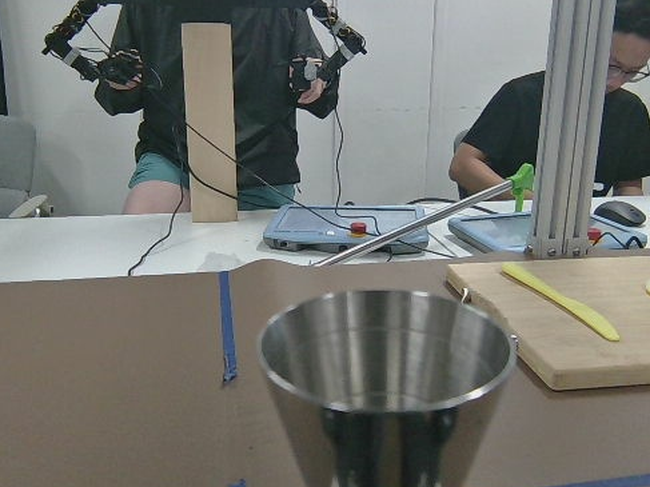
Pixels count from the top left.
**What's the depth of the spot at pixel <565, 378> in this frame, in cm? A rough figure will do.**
45 cm.

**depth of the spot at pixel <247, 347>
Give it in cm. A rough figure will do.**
52 cm.

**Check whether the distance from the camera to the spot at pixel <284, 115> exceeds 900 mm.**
Yep.

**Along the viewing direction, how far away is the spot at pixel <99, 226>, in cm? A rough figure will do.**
126 cm.

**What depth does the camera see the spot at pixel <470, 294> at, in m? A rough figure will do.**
0.60 m.

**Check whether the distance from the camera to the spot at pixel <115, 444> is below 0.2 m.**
Nope.

